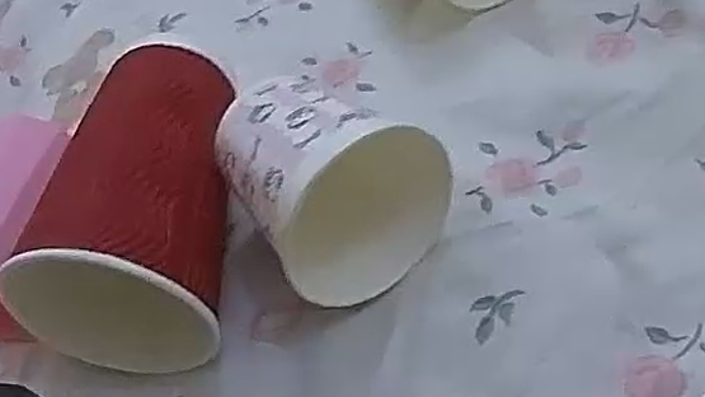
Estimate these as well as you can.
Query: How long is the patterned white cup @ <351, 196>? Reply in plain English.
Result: I'd say 0.087 meters.
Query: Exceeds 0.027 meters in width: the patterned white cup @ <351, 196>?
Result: Yes.
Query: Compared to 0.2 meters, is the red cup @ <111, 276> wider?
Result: No.
